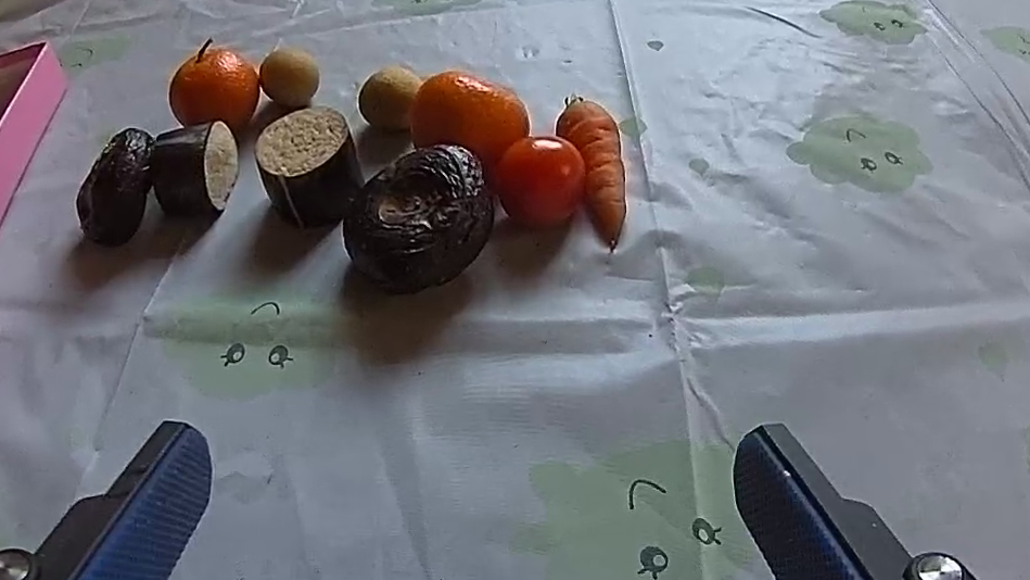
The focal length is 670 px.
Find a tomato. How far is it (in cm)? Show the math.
Pixel: (544, 179)
Edges: (539, 136), (539, 229)
Apparent size = 229 - 136 = 93 px
Real size ~ 2.9 cm
Distance = focal length * real size / apparent size = 670 * 2.9 / 93 = 20.9 cm
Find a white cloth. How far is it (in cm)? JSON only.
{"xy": [857, 305], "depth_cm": 17.9}
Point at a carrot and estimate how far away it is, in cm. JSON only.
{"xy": [599, 169], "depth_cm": 21.3}
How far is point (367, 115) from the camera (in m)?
0.253
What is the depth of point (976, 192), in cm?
20.6
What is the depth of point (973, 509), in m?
0.129
